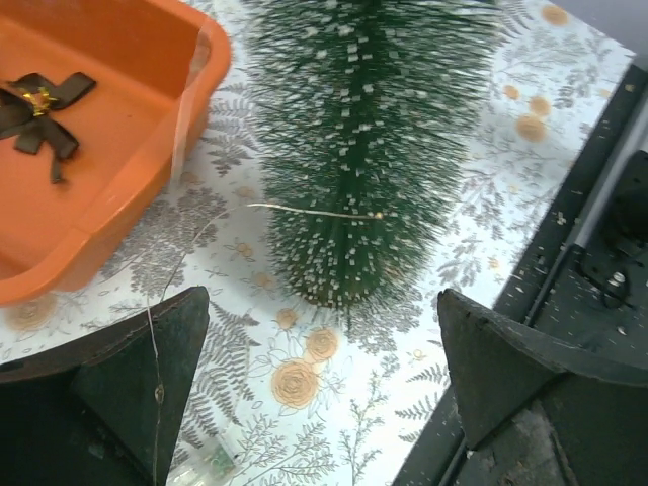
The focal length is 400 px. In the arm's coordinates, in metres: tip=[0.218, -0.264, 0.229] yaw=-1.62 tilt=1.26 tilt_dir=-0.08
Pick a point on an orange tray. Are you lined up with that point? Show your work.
Orange tray: pixel (36, 227)
Going straight down, the gripper lands at: (292, 362)
Gap right in the picture ≈ -0.239 m
Gap up in the picture ≈ 0.110 m
Picture right, in the arm's axes = (cos(yaw), sin(yaw)) = (cos(-1.62), sin(-1.62)) = (-0.049, -0.999)
Picture up, in the arm's axes = (-sin(yaw), cos(yaw)) = (0.999, -0.049)
Move = gap right × picture right + gap up × picture up = -0.239 × (-0.049, -0.999) + 0.110 × (0.999, -0.049) = (0.122, 0.233) m
New position = tip + move = (0.218, -0.264) + (0.122, 0.233) = (0.340, -0.031) m
Length of the move = √(0.122² + 0.233²) = 0.263 m
Lined up (within 0.02 m)? 0.263 ≥ 0.02, so no
